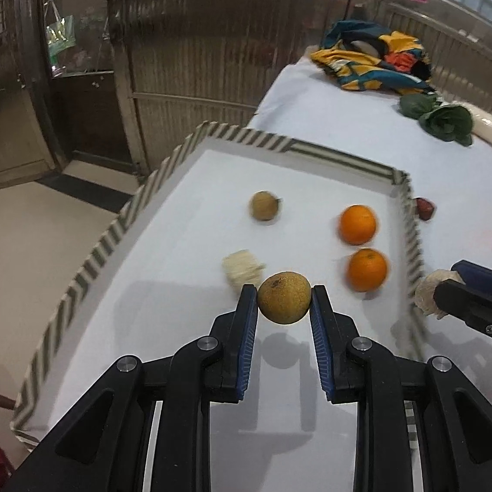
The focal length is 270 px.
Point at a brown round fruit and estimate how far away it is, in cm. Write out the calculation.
Pixel: (284, 296)
Endpoints: (257, 298), (310, 298)
Apparent span = 310 - 257 = 53 px
Actual span ≈ 2.3 cm
Depth = focal length × actual span / apparent span = 270 × 2.3 / 53 = 11.7 cm
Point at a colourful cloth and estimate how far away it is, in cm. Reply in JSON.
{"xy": [366, 56], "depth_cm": 44.9}
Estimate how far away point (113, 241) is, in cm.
16.8
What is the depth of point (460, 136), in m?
0.41
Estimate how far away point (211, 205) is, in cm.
23.4
